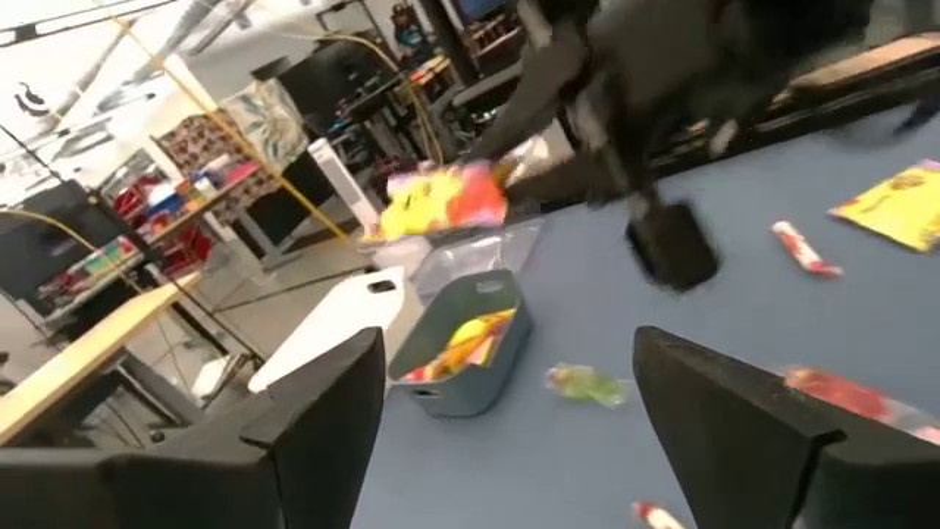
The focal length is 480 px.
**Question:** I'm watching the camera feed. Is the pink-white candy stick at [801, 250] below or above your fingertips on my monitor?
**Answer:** above

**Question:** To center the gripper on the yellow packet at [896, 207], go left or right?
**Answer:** right

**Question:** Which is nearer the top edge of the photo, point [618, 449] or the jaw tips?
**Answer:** the jaw tips

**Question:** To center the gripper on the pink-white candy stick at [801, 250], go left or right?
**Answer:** right

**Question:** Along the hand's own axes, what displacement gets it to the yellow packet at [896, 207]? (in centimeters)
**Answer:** 31.6cm to the right; 2.4cm down; 26.3cm forward

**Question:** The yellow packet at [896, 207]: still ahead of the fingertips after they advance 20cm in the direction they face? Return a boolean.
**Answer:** true

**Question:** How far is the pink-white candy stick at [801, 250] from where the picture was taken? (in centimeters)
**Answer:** 37.4cm

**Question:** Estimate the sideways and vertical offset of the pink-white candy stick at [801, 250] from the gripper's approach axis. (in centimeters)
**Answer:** 24.9cm to the right; 5.8cm down

